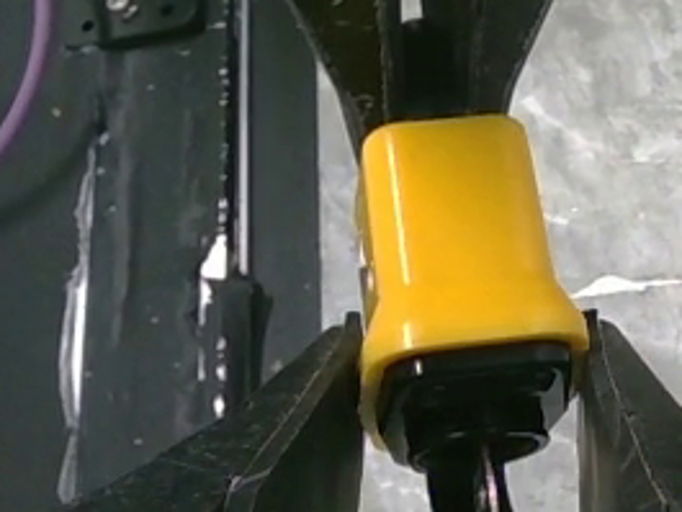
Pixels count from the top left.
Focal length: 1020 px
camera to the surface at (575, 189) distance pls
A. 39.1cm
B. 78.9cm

A

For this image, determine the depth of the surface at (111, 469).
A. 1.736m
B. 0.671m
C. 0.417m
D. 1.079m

C

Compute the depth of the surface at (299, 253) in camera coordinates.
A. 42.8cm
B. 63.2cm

A

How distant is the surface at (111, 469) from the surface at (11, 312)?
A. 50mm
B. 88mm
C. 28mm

B

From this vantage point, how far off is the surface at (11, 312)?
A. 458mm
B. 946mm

A

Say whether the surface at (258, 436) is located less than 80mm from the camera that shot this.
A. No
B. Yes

A

